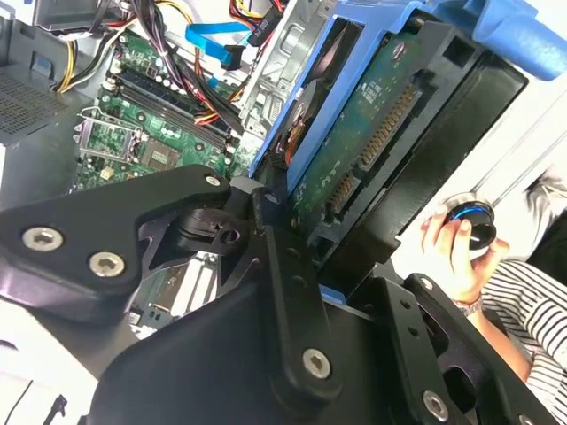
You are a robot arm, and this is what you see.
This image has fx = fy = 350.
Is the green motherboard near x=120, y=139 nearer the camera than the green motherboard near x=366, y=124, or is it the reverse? Looks like the green motherboard near x=366, y=124.
